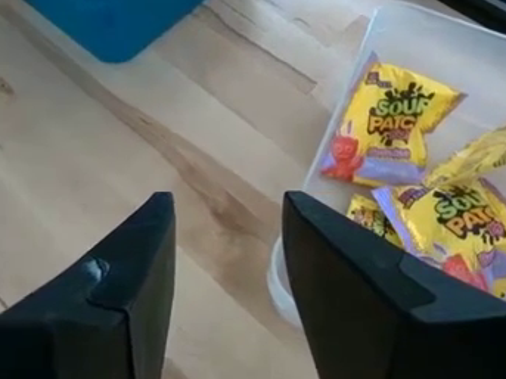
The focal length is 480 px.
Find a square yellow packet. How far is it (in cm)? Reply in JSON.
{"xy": [401, 102], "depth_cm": 28.2}
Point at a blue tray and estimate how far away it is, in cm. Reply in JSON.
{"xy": [114, 8], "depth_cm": 27.9}
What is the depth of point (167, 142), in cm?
30.4
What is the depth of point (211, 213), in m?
0.280
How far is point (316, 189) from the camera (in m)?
0.286
